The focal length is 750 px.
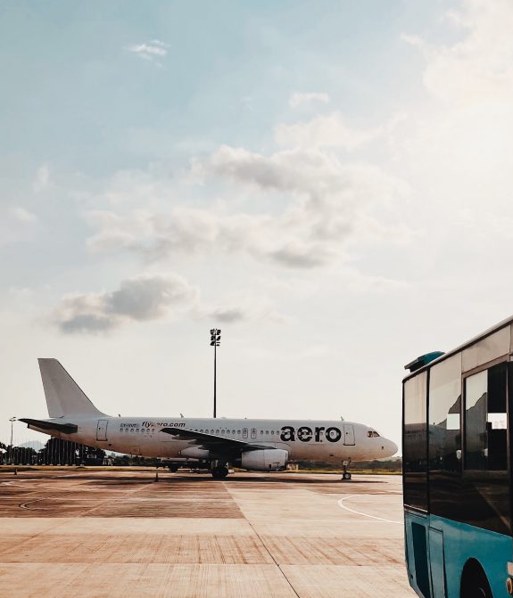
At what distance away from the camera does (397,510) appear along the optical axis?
85.6ft

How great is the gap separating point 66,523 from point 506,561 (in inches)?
597

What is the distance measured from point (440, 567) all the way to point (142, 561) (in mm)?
6696

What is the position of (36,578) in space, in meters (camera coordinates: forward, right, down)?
(11.08, -3.29, 4.19)

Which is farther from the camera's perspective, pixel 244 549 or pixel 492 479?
pixel 244 549

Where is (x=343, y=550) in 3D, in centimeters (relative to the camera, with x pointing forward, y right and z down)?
(1520, 174, 508)

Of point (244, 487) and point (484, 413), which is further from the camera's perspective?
point (244, 487)

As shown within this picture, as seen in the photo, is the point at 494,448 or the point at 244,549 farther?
the point at 244,549

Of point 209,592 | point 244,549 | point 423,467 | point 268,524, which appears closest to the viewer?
point 423,467

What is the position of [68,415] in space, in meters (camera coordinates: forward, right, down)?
(53.16, -13.43, 8.36)

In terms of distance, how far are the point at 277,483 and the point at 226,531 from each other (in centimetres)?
2668

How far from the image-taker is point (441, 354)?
8695 mm

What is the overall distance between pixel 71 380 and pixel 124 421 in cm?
609

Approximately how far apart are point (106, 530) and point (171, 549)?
140 inches

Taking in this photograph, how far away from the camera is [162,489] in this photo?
34.8 m

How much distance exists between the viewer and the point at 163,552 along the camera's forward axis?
1399cm

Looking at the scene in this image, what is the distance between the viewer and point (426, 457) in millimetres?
8581

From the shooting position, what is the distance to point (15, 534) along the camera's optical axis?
16.5m

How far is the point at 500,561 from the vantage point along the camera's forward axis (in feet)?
19.3

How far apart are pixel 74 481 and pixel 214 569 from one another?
31460 mm

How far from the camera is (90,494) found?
30.7 m

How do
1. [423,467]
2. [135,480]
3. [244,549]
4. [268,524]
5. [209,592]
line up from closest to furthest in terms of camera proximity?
[423,467] → [209,592] → [244,549] → [268,524] → [135,480]

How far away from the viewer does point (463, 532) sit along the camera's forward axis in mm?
6932
